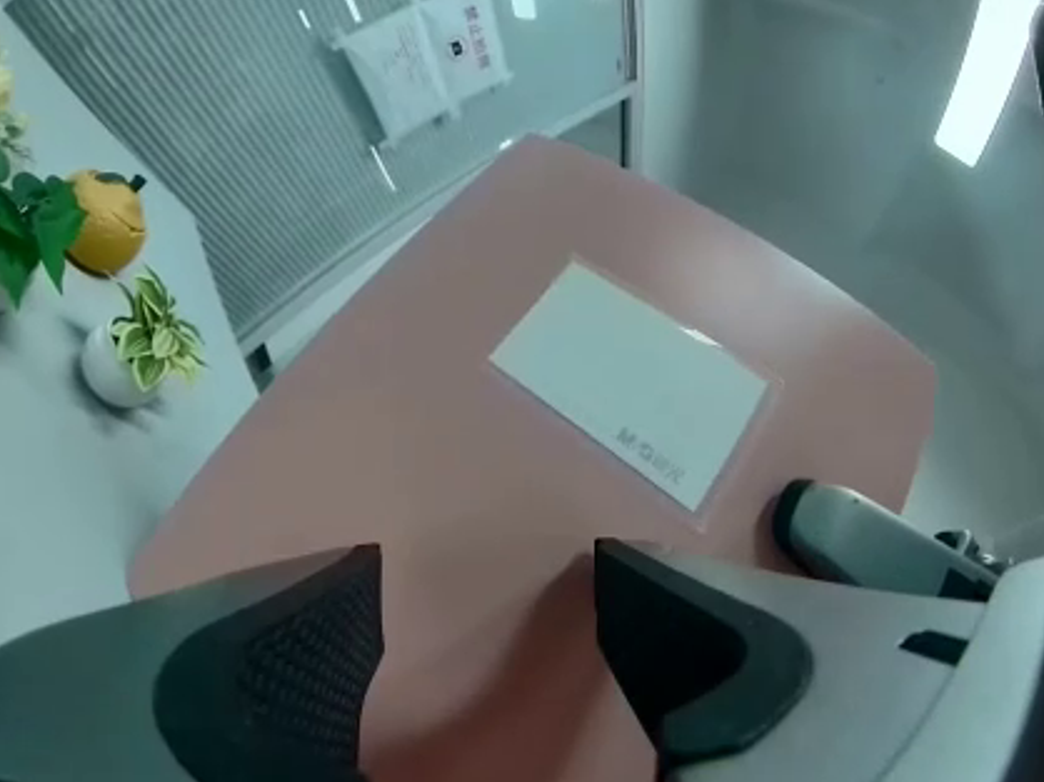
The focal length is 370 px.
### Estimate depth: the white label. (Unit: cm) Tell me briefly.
I'd estimate 9.2 cm.

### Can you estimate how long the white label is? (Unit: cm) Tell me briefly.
Around 6.4 cm long.

